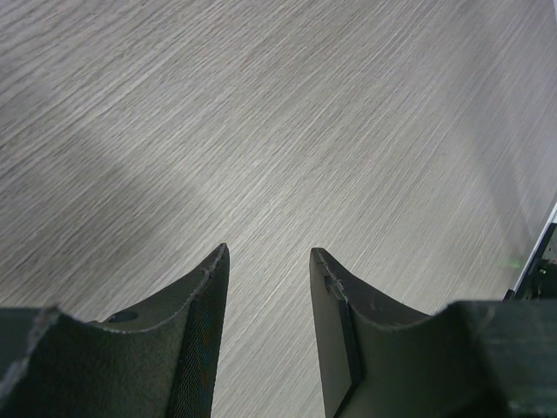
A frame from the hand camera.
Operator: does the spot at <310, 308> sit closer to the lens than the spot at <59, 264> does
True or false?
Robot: False.
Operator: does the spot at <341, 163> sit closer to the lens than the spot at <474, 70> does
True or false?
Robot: True.
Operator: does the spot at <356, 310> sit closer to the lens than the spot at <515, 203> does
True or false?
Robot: True.
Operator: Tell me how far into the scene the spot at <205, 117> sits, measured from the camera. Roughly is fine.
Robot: 204 mm.
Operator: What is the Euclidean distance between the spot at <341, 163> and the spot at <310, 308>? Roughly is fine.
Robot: 118 mm.
